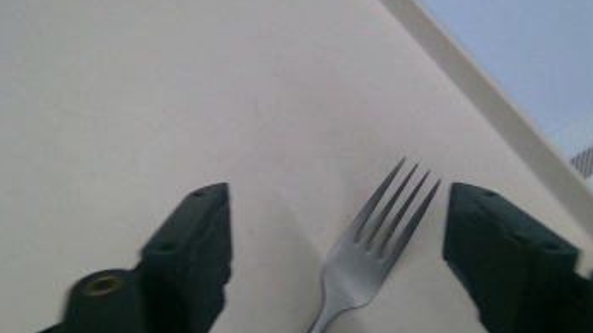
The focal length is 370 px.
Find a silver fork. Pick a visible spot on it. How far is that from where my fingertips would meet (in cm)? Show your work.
Where the fingertips would meet: at (334, 214), depth ≈ 11.2 cm
Silver fork: at (359, 263), depth ≈ 15.4 cm
Forward = object depth − fingertip depth = 15.4 − 11.2 = 4.2 cm
Right of the fingertips ≈ 1.4 cm
Down from the fingertips ≈ 2.4 cm
Distance = √(forward² + right² + down²) = √(4.2² + 1.4² + 2.4²) = 5.0 cm
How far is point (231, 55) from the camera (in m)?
0.19
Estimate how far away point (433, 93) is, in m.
0.19
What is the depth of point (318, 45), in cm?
19.7
